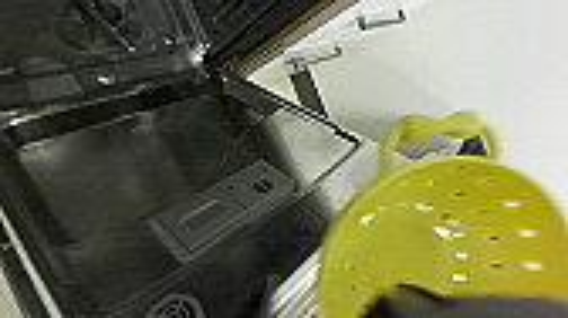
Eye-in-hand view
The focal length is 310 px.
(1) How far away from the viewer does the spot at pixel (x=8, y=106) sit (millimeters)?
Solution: Estimated at 596 millimeters.
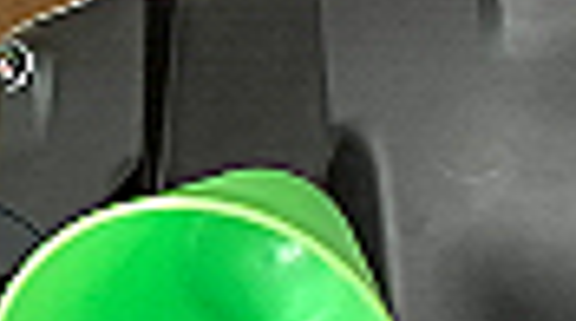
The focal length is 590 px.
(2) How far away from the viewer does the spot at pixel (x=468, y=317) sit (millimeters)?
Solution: Estimated at 401 millimeters.
